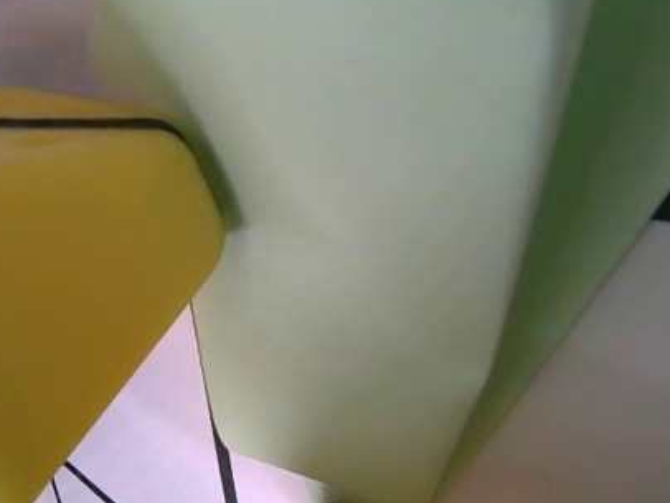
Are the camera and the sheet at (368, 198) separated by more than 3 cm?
yes
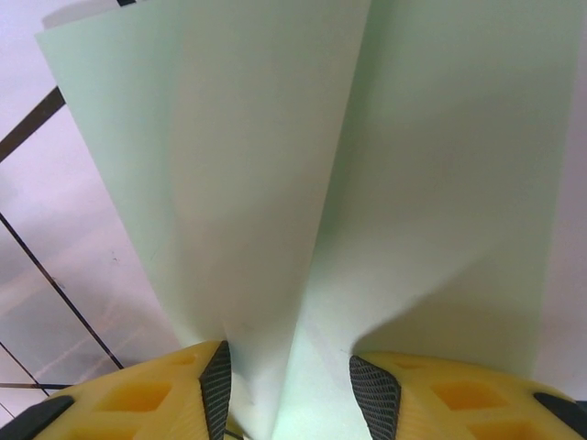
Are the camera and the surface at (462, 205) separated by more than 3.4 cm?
yes
